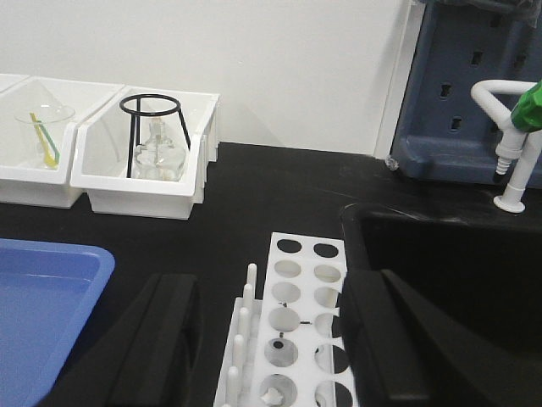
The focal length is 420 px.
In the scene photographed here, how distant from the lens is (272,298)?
0.325m

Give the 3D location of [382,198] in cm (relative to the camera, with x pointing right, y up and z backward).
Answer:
(17.2, -0.8, -65.9)

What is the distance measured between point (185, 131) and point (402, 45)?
0.377 m

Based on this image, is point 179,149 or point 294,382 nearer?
point 294,382

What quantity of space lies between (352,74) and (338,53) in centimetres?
4.3

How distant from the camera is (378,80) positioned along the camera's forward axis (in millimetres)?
730

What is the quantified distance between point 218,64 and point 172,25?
96 mm

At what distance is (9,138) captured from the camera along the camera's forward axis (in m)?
0.619

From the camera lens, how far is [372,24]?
2.249 ft

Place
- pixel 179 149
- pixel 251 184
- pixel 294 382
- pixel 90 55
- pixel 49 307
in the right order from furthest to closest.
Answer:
pixel 90 55 > pixel 251 184 > pixel 179 149 > pixel 49 307 > pixel 294 382

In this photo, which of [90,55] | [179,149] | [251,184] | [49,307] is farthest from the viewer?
[90,55]

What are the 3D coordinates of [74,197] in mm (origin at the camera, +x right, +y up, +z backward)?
(-270, -5, -577)

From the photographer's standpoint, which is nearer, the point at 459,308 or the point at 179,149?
the point at 179,149

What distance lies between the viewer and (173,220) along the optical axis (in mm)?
566

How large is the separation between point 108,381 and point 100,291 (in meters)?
0.363

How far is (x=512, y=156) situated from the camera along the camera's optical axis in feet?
1.503

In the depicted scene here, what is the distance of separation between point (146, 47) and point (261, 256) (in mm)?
435

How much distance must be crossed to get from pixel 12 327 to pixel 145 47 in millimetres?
495

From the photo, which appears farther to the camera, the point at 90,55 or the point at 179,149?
the point at 90,55

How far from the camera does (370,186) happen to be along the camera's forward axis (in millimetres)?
689

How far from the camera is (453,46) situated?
0.669 meters

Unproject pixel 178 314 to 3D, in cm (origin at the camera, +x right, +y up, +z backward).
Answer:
(-2.1, -2.7, -9.5)

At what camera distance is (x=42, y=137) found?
59.1 centimetres
